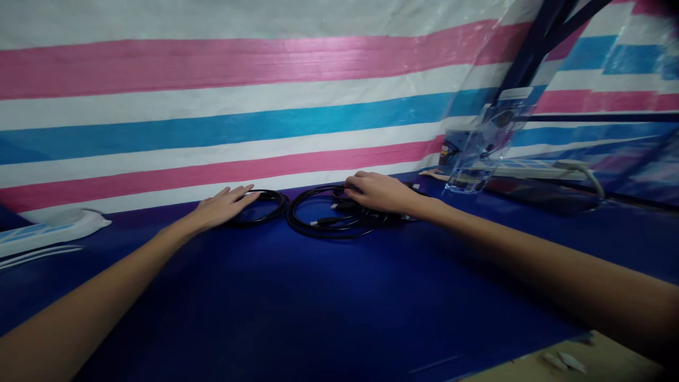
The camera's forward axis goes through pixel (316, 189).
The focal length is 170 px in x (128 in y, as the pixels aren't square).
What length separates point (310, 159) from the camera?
0.448 meters

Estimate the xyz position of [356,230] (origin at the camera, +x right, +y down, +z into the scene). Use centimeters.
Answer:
(6.3, 8.7, 26.5)

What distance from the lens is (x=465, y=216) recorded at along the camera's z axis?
183 mm

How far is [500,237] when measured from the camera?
0.161 meters

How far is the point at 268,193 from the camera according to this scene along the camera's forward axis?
381 mm

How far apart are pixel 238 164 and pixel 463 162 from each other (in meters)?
0.528

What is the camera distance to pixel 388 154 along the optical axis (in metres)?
0.457

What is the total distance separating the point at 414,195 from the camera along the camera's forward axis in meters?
0.207

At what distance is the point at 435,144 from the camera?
0.481 metres

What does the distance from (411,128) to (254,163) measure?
41.2 centimetres

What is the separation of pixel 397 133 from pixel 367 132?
3.15 inches

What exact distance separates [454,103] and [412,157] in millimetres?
190

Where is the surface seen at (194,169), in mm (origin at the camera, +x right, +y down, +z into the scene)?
(-314, -68, 428)

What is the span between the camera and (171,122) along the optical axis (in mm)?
331

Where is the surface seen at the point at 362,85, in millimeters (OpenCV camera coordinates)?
(96, -296, 358)

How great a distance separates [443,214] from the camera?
185mm
